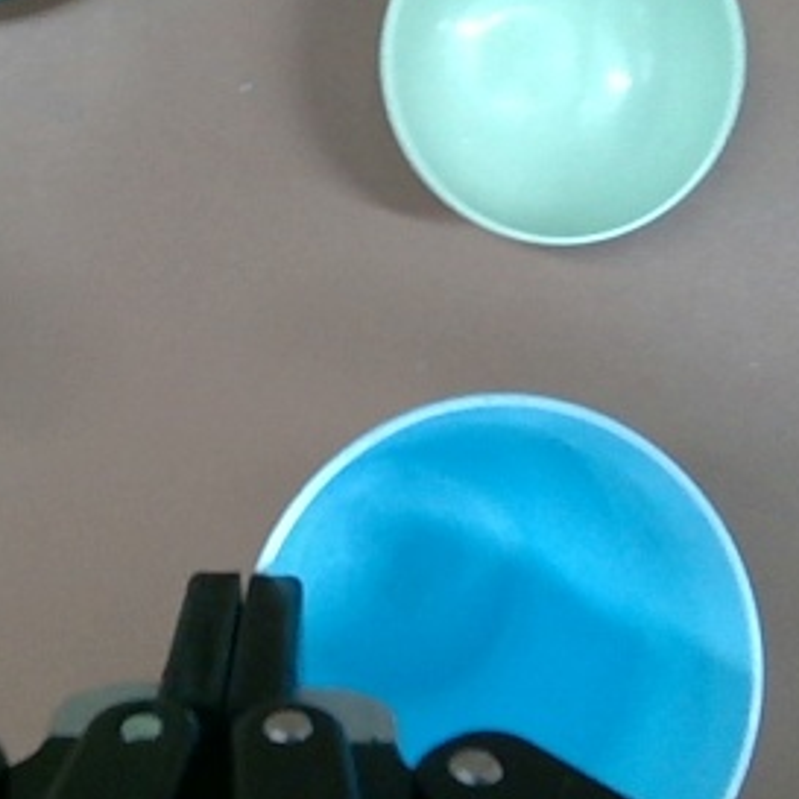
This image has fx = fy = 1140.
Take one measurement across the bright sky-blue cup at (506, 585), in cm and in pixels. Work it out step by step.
Physical span ≈ 7.5 cm
Opposite edges: (279, 524), (762, 654)
Span in the image = √((762 - 279)² + (654 - 524)²) = 500 px
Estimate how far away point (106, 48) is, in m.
0.457
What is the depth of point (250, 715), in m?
0.120
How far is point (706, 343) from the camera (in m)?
0.486
